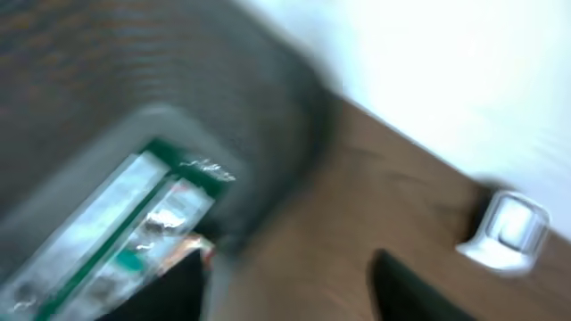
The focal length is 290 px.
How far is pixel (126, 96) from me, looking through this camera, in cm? around 40.8cm
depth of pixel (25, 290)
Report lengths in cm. around 35.2cm
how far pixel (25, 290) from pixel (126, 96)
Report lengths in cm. around 27.2cm
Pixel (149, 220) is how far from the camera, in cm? around 40.3cm
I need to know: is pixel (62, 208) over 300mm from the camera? yes
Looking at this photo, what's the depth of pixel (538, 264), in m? around 0.549m
